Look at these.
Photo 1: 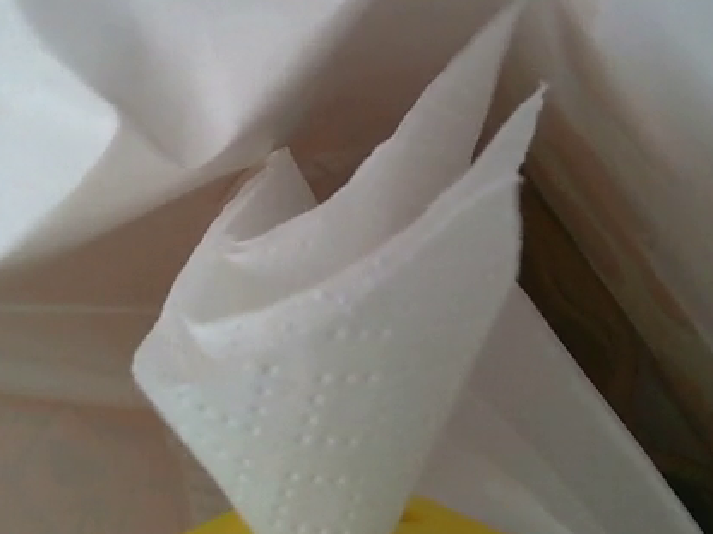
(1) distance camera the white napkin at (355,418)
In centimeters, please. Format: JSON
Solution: {"value_cm": 5.9}
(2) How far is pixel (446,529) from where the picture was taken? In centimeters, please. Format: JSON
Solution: {"value_cm": 7.5}
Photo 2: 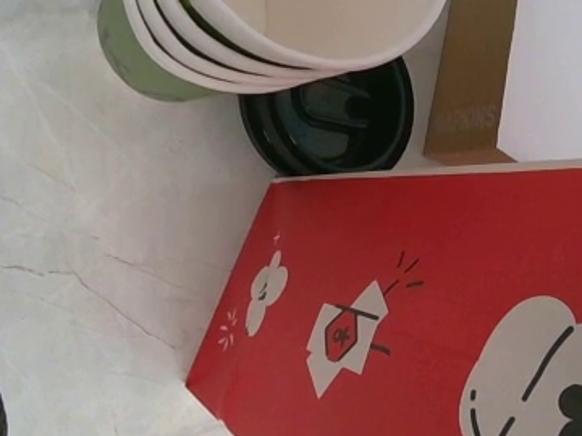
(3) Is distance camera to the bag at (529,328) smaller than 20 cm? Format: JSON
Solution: {"value": true}
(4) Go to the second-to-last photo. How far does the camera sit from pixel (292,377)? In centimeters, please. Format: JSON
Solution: {"value_cm": 5.7}
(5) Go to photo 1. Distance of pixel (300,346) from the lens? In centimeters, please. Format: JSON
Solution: {"value_cm": 5.7}
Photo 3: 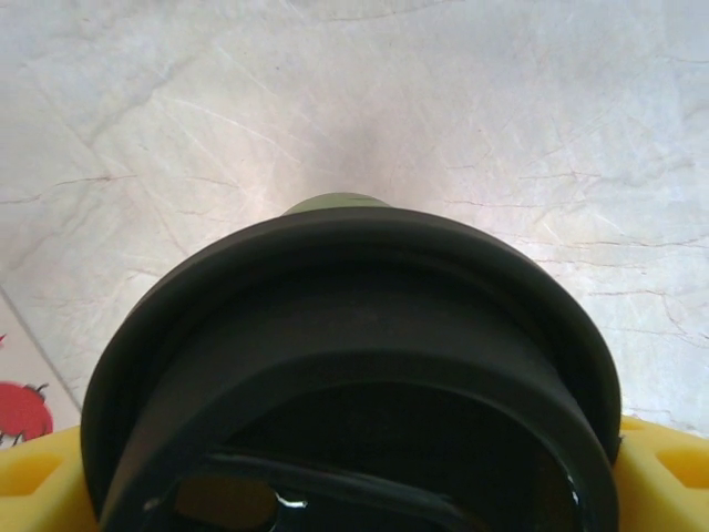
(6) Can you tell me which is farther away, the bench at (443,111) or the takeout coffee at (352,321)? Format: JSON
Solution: {"value": "bench"}
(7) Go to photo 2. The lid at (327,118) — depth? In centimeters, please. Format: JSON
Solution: {"value_cm": 31.3}
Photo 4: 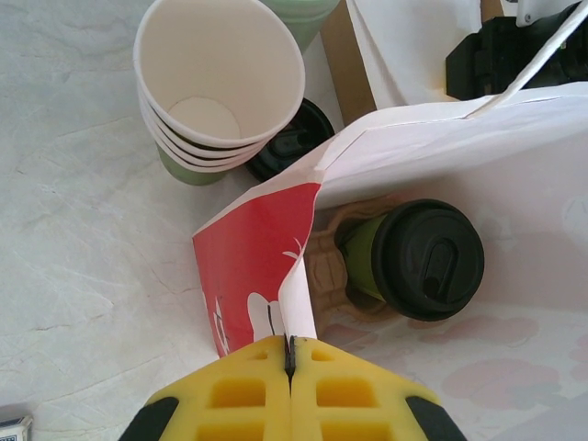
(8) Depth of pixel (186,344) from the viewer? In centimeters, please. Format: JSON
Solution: {"value_cm": 30.6}
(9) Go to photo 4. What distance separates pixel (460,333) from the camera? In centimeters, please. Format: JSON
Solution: {"value_cm": 25.0}
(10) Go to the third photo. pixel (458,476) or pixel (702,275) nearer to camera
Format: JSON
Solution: {"value": "pixel (458,476)"}
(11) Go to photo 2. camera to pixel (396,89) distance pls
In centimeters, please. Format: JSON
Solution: {"value_cm": 31.7}
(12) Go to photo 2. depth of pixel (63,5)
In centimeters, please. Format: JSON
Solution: {"value_cm": 27.7}
